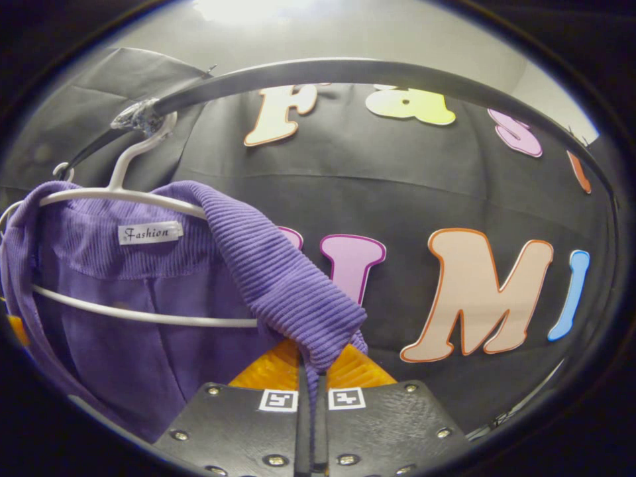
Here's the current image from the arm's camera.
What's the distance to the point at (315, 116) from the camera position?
47.8cm

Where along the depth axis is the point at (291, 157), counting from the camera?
47.4cm

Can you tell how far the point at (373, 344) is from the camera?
36.6cm

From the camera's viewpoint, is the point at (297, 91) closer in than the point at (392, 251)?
No

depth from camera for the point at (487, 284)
29.1cm

